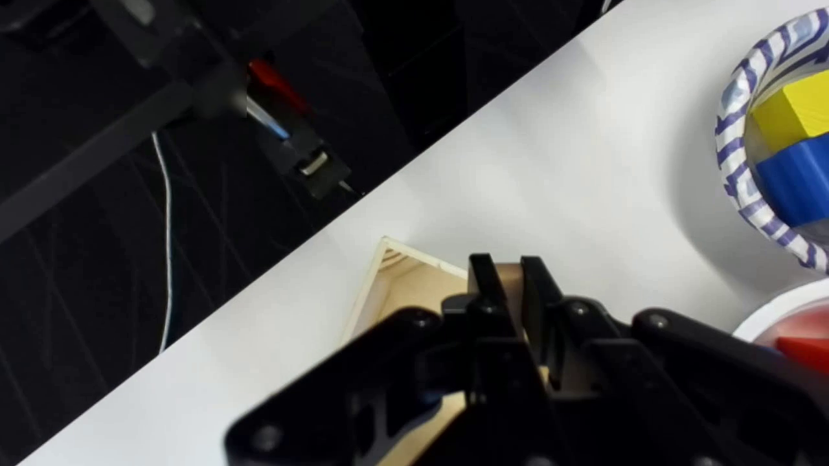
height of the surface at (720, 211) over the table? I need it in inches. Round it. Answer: ~0 inches
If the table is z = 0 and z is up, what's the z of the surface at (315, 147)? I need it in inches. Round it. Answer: ~4 inches
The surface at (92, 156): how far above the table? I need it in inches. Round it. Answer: ~6 inches
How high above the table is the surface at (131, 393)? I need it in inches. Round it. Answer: ~0 inches
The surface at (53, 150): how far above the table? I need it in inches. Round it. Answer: ~6 inches
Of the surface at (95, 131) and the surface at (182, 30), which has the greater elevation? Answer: the surface at (182, 30)
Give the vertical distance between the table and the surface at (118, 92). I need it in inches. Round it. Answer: ~6 inches
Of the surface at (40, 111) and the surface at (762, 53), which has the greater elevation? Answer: the surface at (40, 111)
